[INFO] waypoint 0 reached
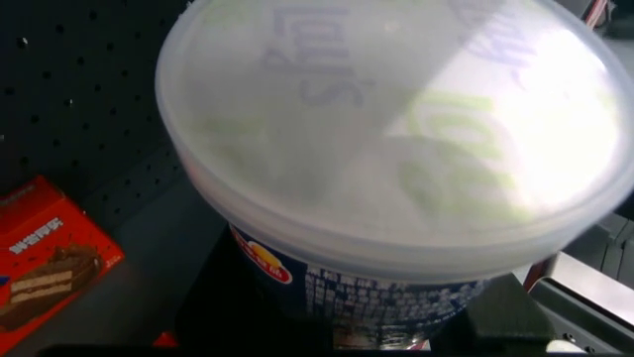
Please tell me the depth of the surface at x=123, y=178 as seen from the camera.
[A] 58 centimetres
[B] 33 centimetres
[B]
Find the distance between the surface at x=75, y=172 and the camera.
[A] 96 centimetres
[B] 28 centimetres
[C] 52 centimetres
[B]
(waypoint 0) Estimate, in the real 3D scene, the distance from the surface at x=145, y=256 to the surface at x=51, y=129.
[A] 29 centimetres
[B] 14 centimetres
[B]
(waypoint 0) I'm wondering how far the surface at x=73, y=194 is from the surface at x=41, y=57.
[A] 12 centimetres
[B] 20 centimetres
[A]
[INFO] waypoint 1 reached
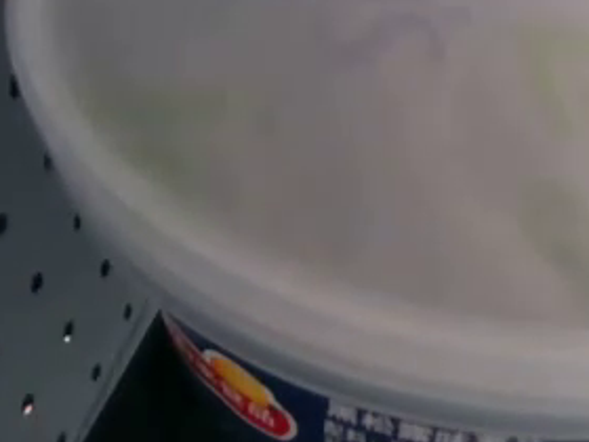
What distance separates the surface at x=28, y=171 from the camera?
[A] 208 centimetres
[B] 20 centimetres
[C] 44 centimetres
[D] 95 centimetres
[B]
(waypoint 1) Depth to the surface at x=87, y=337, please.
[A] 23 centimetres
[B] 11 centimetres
[A]
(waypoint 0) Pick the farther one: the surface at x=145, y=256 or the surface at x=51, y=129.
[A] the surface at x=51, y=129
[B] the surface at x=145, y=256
[B]
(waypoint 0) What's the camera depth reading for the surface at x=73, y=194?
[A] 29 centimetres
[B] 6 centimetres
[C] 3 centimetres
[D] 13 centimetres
[A]
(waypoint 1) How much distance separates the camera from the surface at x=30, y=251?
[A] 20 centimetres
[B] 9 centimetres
[A]
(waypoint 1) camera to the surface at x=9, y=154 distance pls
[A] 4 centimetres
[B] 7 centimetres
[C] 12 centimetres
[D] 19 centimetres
[D]
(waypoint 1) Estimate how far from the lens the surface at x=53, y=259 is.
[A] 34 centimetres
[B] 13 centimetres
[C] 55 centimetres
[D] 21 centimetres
[D]
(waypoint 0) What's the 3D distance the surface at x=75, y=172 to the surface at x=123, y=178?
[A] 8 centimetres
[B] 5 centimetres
[B]
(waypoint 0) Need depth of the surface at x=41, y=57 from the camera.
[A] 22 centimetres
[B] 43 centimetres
[A]
